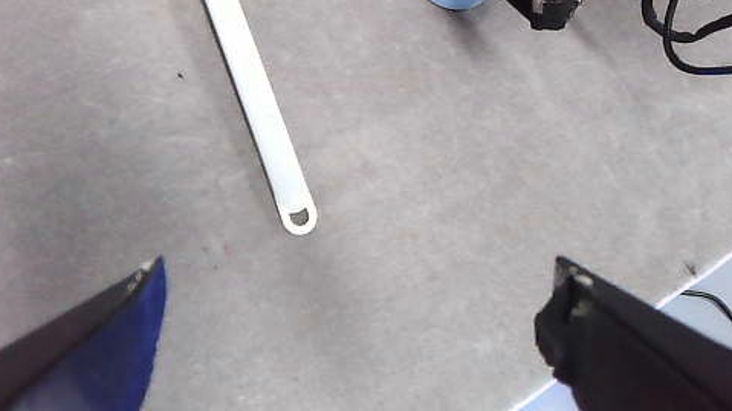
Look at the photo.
Input: If I'm looking through this camera, how far away is the brush, in cm? A rough figure will do.
Output: 41
Input: Where's the brush relative to the claw, left or right?
Output: left
